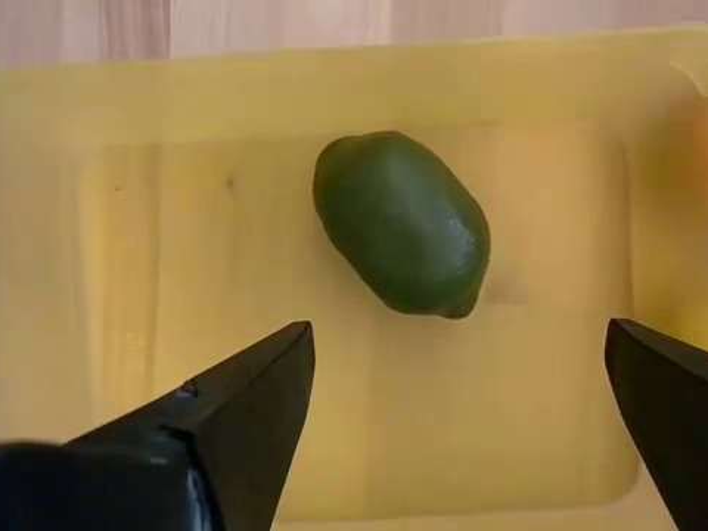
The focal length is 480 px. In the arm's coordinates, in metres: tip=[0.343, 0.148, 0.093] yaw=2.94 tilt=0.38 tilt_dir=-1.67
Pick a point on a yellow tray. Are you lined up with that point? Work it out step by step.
Yellow tray: at (136, 248)
Spot straight below the gripper: (445, 320)
Offset right in the picture ≈ -0.131 m
Offset up in the picture ≈ 0.027 m
Picture right, in the arm's axes = (cos(yaw), sin(yaw)) = (cos(2.94), sin(2.94)) = (-0.980, 0.200)
Picture up, in the arm's axes = (-sin(yaw), cos(yaw)) = (-0.200, -0.980)
Move = offset right × picture right + offset up × picture up = -0.131 × (-0.980, 0.200) + 0.027 × (-0.200, -0.980) = (0.123, -0.053) m
New position = tip + move = (0.343, 0.148) + (0.123, -0.053) = (0.466, 0.095) m
Length of the move = √(0.123² + (-0.053)²) = 0.134 m
Lined up (within 0.02 m)? 0.134 ≥ 0.02, so no
